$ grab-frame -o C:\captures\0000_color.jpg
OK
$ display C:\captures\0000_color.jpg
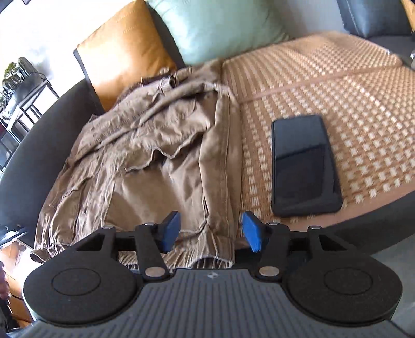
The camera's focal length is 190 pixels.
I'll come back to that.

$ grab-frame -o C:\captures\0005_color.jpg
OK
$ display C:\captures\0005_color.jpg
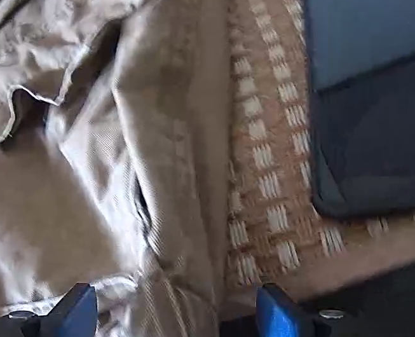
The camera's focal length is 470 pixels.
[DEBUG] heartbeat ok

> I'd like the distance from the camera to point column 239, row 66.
Roughly 24.8 centimetres from the viewpoint.
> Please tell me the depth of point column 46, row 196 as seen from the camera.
It's 25.5 centimetres away.
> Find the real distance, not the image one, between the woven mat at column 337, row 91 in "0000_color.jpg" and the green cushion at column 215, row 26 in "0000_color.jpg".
They're about 46.8 centimetres apart.
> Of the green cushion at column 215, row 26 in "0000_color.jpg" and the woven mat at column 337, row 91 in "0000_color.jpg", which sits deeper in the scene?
That's the green cushion.
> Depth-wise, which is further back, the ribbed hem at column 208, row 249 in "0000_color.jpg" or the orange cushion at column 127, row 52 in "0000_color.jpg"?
The orange cushion, it's more distant.
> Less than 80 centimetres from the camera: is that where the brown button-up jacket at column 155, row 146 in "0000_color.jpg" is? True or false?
True
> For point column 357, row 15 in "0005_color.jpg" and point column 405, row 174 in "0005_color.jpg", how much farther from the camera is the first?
By about 5.3 centimetres.
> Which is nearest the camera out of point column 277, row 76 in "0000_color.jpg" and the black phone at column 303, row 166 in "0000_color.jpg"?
That would be the black phone at column 303, row 166 in "0000_color.jpg".
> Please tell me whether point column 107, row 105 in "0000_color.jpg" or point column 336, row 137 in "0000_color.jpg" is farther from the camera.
Farther: point column 107, row 105 in "0000_color.jpg"
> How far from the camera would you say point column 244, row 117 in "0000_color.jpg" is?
That's 30.5 centimetres.
